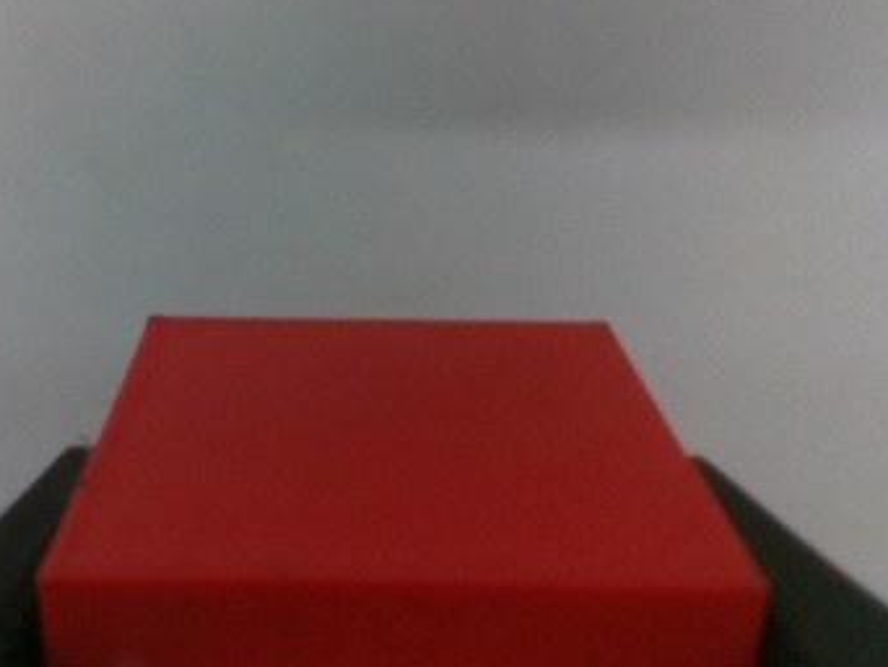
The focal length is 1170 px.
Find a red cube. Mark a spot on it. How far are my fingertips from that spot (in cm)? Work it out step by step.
Where the fingertips would meet: pixel (375, 554), depth ~ 11.9 cm
Red cube: pixel (393, 525), depth ~ 9.2 cm
Ahead = object depth - fingertip depth = 9.2 - 11.9 = -2.7 cm
Right of the fingertips ~ 0.0 cm
Down from the fingertips ~ -0.9 cm
Distance = sqrt(ahead**2 + right**2 + down**2) = sqrt((-2.7)**2 + 0.0**2 + (-0.9)**2) = 2.8 cm
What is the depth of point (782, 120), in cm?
18.6
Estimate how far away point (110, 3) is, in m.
0.189
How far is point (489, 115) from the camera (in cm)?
18.9
